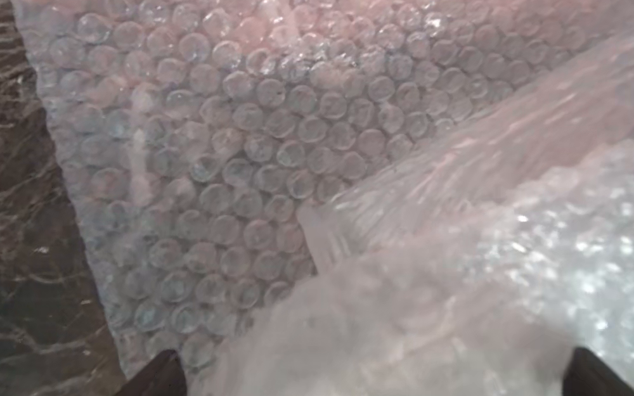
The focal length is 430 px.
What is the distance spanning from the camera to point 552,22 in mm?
159

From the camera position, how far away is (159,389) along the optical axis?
96 millimetres

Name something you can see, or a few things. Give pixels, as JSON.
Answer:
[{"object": "bubble wrap roll", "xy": [465, 236]}]

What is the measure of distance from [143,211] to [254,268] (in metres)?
0.040

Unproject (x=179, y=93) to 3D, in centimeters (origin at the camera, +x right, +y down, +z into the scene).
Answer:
(-4.6, -3.4, 14.9)

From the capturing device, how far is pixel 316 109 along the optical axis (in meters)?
0.153

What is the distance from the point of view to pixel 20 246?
0.485ft

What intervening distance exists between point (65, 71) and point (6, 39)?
0.065 feet

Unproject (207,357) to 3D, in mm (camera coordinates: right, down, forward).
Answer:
(-34, 47, 153)

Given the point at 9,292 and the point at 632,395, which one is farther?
the point at 9,292

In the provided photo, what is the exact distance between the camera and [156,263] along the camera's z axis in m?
0.151

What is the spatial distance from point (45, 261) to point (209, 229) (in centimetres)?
4.9

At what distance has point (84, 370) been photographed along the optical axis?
15.1 cm

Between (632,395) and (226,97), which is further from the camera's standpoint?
(226,97)

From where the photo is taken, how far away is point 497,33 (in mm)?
156

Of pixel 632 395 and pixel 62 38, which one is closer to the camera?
pixel 632 395

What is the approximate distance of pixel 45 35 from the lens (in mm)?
146
